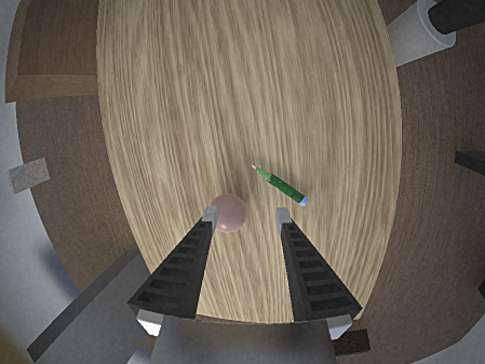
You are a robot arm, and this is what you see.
Q: Estimate how far from the lens the marker @ <283, 187> is. Measure in m.
A: 0.265m.
Q: What depth does the camera see the surface at <187, 78> at? Measure in m.
A: 0.256m.
Q: Is the ball @ <229, 212> nearer to the point the photo was taken from than the surface at <355, 333>? Reply YES or NO.
A: YES.
Q: How much distance separates the camera from the surface at <344, 8>? Measure in m.
A: 0.171m.
